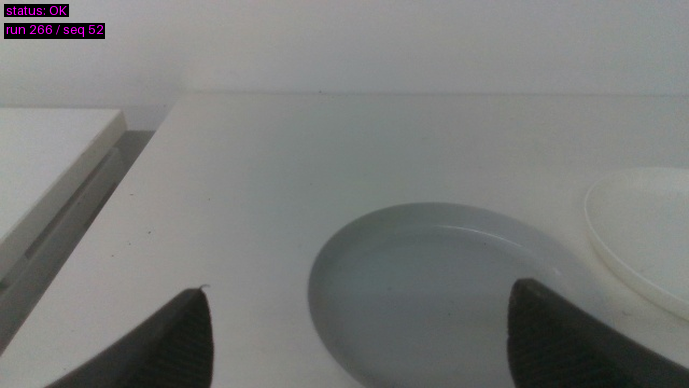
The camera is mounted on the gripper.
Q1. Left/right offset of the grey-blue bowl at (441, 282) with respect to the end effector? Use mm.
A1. Roughly 62 mm to the right.

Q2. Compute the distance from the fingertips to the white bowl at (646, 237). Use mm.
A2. About 336 mm straight-line.

